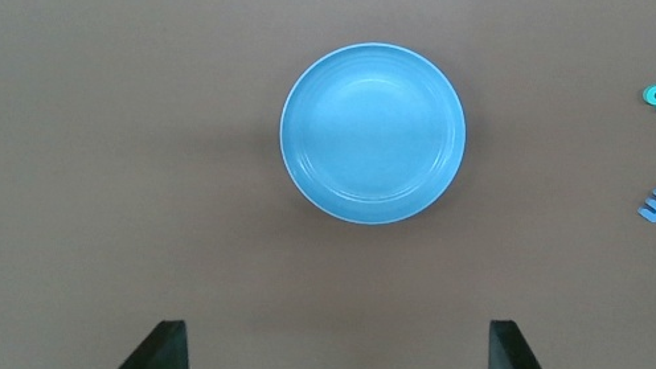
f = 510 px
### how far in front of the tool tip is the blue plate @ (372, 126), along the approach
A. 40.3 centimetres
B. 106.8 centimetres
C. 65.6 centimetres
A

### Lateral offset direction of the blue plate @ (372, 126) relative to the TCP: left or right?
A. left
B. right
B

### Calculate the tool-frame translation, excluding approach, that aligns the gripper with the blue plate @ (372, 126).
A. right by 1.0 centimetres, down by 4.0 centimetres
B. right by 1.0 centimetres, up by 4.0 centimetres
B

